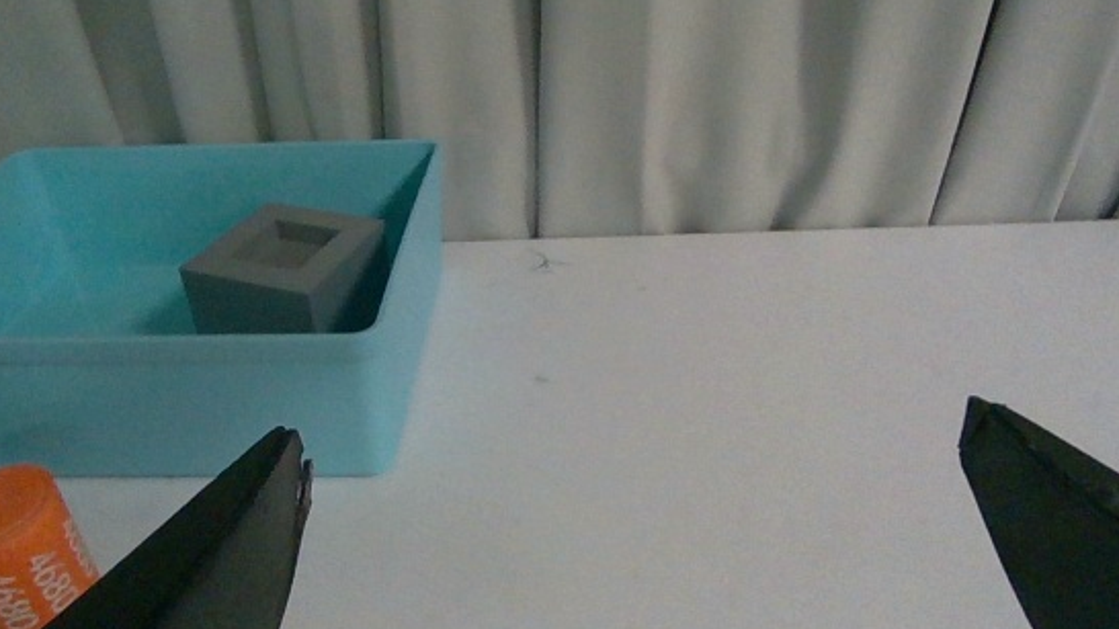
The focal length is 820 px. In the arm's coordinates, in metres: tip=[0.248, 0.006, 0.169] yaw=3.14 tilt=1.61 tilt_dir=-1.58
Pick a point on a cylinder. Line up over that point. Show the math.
Cylinder: pixel (13, 554)
Spot straight below the gripper: below the image
Error right in the image ≈ -0.222 m
Error up in the image ≈ 0.153 m
Image right, in the arm's axes = (cos(yaw), sin(yaw)) = (cos(3.14), sin(3.14)) = (-1.000, 0.002)
Image up, in the arm's axes = (-sin(yaw), cos(yaw)) = (-0.002, -1.000)
Move = error right × image right + error up × image up = -0.222 × (-1.000, 0.002) + 0.153 × (-0.002, -1.000) = (0.222, -0.153) m
Target = tip + move = (0.248, 0.006) + (0.222, -0.153) = (0.470, -0.147) m
Length of the move = √(0.222² + (-0.153)²) = 0.270 m
Already lined up (within 0.02 m)? 0.270 ≥ 0.02, so no
